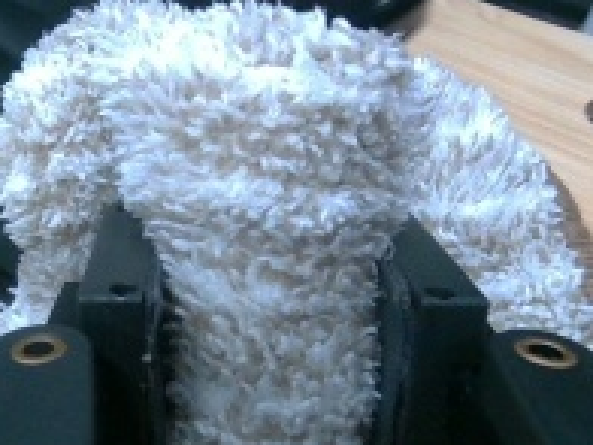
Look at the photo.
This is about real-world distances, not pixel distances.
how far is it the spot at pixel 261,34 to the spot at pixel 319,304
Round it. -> They're about 4cm apart.
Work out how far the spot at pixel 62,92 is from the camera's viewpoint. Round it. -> Maybe 10cm.
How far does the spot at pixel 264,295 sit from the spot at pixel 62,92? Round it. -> ~5cm
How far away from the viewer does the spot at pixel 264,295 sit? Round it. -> Roughly 8cm.
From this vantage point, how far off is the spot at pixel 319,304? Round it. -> Depth: 9cm.
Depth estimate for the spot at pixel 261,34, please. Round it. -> About 10cm.
